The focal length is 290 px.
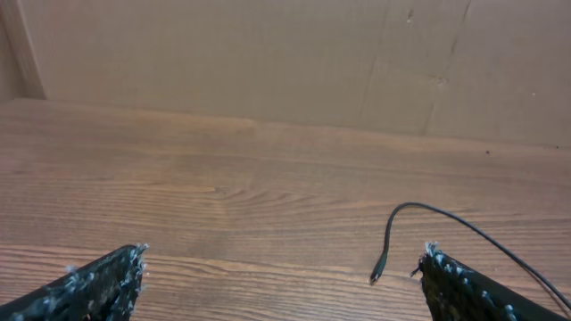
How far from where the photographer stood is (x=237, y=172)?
43.8 cm

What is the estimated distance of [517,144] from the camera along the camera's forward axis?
2.053 feet

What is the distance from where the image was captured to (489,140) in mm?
632

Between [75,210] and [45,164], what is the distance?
0.133 meters

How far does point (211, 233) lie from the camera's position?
327mm

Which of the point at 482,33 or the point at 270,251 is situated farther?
the point at 482,33

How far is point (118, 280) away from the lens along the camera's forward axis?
0.269ft

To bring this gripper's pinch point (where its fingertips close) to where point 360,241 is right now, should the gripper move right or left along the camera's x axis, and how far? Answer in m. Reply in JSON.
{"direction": "right", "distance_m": 0.088}

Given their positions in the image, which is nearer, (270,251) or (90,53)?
(270,251)

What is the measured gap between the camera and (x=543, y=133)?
62.7cm

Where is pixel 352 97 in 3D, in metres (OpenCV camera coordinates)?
(0.137, -0.131, 0.597)

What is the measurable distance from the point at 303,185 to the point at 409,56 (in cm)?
34.4

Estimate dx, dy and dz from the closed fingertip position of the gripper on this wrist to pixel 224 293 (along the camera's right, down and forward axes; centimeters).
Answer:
(-5.6, 8.8, 16.9)

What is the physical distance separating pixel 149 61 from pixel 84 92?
0.541ft

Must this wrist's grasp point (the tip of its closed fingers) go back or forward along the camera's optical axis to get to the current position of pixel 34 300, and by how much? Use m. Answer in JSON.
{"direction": "back", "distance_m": 0.036}

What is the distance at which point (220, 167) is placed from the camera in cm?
44.6

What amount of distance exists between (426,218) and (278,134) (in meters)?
0.301

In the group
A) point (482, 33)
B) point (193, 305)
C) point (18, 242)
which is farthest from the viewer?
point (482, 33)

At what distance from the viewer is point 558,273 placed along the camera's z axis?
12.61 inches

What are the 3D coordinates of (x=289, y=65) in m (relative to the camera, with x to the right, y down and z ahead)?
(0.006, -0.188, 0.568)

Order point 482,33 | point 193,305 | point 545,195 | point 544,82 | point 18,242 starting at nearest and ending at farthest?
1. point 193,305
2. point 18,242
3. point 545,195
4. point 482,33
5. point 544,82

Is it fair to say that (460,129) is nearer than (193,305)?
No

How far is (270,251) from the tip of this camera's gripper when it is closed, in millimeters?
226

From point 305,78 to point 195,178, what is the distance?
303 mm

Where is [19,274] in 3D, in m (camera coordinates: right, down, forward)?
(-0.243, 0.103, 0.262)

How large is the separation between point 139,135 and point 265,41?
0.287 m

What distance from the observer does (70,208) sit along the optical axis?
340mm
